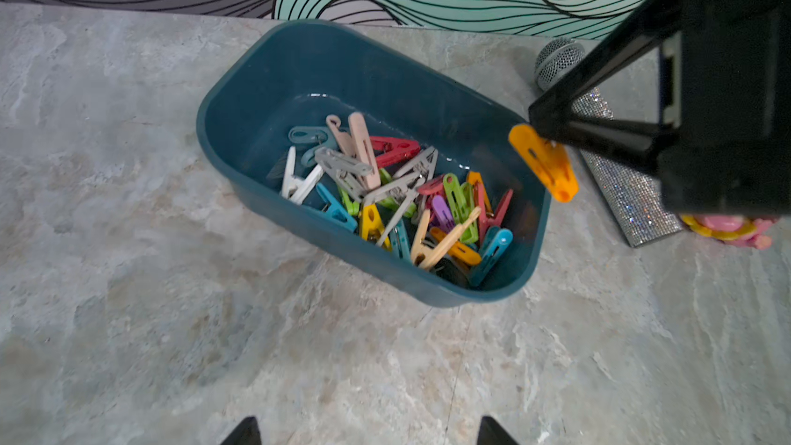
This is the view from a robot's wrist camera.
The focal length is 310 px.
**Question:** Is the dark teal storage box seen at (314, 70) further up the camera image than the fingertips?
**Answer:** Yes.

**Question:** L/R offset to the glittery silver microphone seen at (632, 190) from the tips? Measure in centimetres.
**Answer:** Roughly 24.9 centimetres right.

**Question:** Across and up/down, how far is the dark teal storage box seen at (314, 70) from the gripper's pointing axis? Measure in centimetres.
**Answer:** Move 4.9 centimetres left and 9.2 centimetres up.

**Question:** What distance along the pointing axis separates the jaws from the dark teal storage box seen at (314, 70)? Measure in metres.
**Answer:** I'd say 0.257 metres.

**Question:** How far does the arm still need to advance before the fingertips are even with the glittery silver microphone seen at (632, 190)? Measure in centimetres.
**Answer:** 22.4 centimetres more.

